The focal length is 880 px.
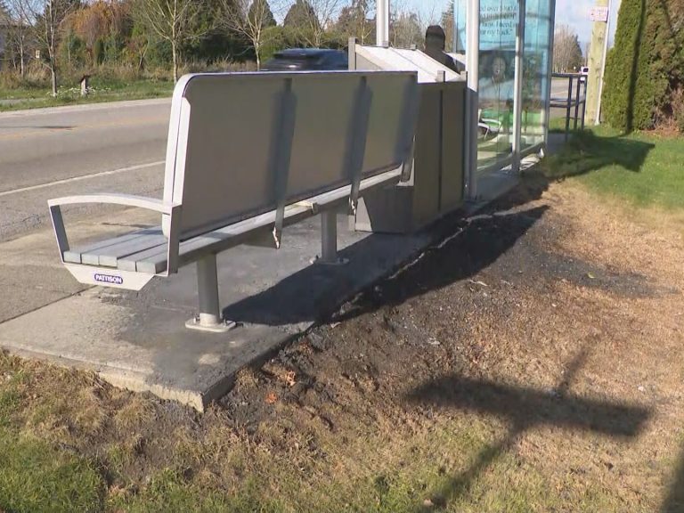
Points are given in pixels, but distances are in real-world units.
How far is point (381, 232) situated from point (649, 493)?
4.00 metres

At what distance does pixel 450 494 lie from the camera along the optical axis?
3573 millimetres

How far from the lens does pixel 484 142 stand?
991 cm

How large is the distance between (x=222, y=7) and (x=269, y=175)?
40.4m

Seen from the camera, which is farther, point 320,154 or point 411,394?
point 320,154

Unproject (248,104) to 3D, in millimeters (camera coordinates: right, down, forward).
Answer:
(-459, -741, 4288)

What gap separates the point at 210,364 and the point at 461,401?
1280mm

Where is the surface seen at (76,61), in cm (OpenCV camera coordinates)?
(-1306, -961, 4291)

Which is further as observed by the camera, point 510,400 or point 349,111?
point 349,111

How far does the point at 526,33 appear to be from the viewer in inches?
444

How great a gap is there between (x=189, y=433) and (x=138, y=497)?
0.51m

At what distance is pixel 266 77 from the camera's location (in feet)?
14.4

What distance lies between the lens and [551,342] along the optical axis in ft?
17.9

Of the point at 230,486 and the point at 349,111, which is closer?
the point at 230,486

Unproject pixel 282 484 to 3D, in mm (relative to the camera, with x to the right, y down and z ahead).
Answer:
(-239, 919, 3555)

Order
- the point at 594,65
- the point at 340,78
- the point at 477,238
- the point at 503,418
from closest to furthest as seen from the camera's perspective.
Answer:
1. the point at 503,418
2. the point at 340,78
3. the point at 477,238
4. the point at 594,65

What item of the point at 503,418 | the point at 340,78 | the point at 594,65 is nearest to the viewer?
the point at 503,418

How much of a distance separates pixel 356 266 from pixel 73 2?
1359 inches

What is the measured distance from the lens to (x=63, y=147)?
14.0 meters

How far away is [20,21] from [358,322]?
3573 centimetres

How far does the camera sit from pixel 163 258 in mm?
4030

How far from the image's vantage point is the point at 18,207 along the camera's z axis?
901cm

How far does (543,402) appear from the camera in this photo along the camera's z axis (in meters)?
4.59
